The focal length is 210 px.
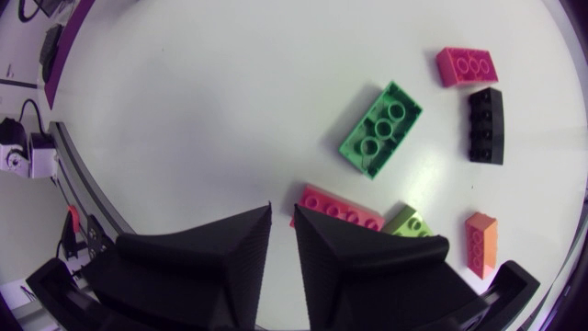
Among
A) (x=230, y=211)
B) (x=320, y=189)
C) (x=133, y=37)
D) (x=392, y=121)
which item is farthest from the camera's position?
(x=133, y=37)

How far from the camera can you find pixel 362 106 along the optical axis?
0.495ft

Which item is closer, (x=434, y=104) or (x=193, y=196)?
(x=434, y=104)

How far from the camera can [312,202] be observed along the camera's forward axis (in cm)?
14.0

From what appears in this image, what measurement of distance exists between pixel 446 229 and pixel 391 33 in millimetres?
181

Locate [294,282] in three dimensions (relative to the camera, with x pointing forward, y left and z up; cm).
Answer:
(16.4, -0.7, -11.5)

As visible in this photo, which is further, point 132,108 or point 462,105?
point 132,108

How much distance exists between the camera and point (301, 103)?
0.520ft

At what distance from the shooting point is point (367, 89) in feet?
0.491

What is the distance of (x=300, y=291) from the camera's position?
0.163 metres

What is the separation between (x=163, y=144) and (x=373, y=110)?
0.190 meters

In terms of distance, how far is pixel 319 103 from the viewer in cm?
15.6

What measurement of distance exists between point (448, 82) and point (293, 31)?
0.139 metres

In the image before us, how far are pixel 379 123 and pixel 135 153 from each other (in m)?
0.240

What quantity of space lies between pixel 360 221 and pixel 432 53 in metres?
0.158

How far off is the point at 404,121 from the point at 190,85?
0.184 m

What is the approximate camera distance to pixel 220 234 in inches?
2.89

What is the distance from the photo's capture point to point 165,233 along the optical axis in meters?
0.185

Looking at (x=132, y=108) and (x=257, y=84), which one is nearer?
(x=257, y=84)

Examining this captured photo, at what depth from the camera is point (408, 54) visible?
0.142 m

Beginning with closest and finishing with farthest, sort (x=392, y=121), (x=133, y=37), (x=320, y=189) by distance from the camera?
1. (x=392, y=121)
2. (x=320, y=189)
3. (x=133, y=37)

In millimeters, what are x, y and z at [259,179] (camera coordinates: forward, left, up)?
(166, 21, -20)

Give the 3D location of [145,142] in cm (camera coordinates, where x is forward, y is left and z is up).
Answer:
(18.7, 15.0, 1.3)
